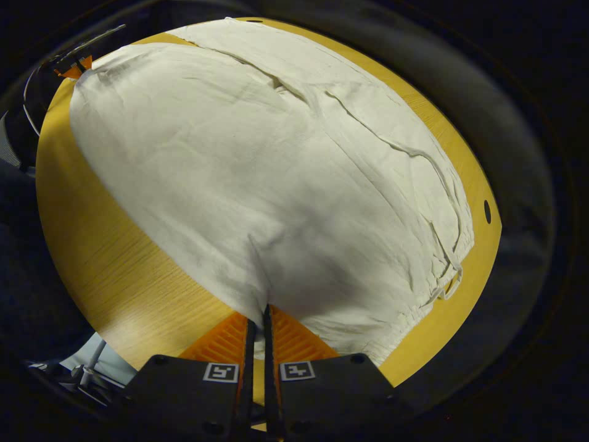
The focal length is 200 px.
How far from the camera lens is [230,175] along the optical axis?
13.7 cm

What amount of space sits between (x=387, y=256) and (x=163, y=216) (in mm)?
184

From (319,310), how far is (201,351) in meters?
0.092

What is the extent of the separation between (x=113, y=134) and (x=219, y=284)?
0.631ft

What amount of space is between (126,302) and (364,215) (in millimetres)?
221

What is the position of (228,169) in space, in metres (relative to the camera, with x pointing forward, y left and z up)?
(0.137, 0.048, 0.044)

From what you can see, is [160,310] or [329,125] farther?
[329,125]

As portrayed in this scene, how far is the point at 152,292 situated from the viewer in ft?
0.381

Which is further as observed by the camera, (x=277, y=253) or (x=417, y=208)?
(x=417, y=208)

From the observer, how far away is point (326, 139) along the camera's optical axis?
164mm

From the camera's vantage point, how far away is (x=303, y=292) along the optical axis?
136mm

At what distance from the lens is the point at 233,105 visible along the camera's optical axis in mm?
147

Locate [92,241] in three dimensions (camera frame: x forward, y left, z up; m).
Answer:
(0.105, 0.176, -0.020)

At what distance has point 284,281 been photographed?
0.134m

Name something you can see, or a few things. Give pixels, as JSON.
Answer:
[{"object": "gathered waist", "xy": [447, 270]}]

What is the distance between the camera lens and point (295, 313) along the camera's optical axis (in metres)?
0.132

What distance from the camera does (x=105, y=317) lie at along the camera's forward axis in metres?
0.097
